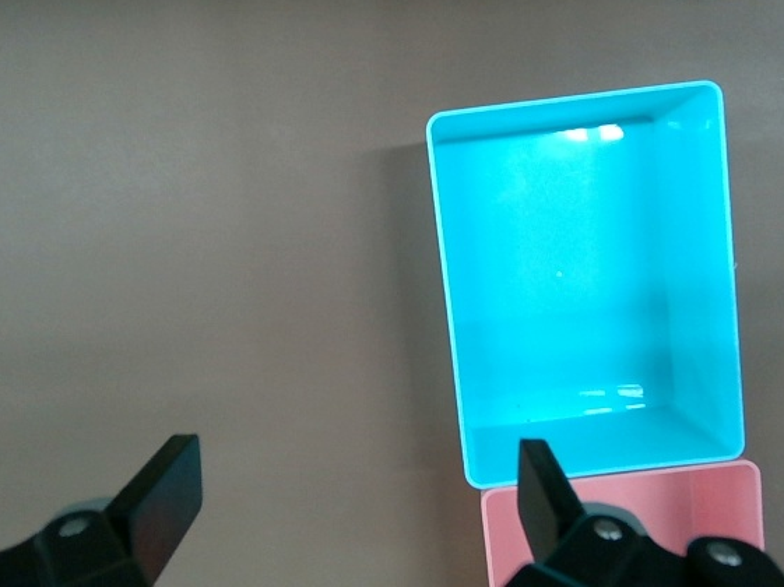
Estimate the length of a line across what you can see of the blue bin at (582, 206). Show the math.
True size ≈ 24.7 cm
Edge pixels: (448, 301), (733, 268)
Size in pixels = √((733 − 448)² + (301 − 268)²) = 287 px
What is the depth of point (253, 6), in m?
0.527
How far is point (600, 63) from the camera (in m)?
0.529
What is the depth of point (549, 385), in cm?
54.6
